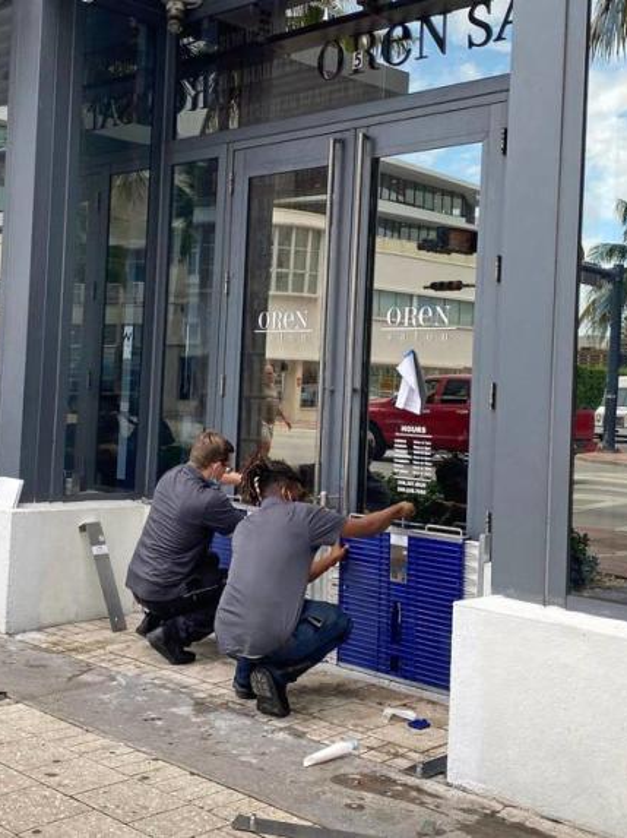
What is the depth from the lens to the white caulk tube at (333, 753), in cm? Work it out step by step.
Edge pixels: (302, 761), (358, 743)
Real size across the view ~ 25.4 cm
Size in the image = sqrt((358 - 302)**2 + (761 - 743)**2) = 59 px
Focal length ~ 1110 px
Depth = focal length * real size / size in the image = 1110 * 25.4 / 59 = 477.9 cm
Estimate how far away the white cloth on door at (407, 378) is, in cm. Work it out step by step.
Edge pixels: (412, 349), (408, 412)
Real size across the view ~ 34.6 cm
Size in the image = sqrt((412 - 408)**2 + (412 - 349)**2) = 63 px
Depth = focal length * real size / size in the image = 1110 * 34.6 / 63 = 609.6 cm
